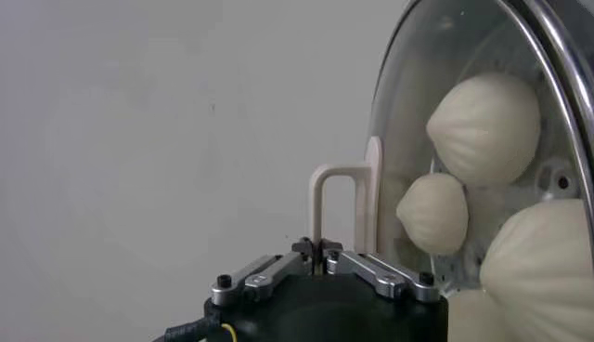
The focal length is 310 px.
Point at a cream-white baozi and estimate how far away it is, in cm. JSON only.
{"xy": [484, 124], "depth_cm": 18.4}
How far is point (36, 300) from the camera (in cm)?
57.7
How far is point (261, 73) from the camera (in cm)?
52.4
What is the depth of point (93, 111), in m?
0.537
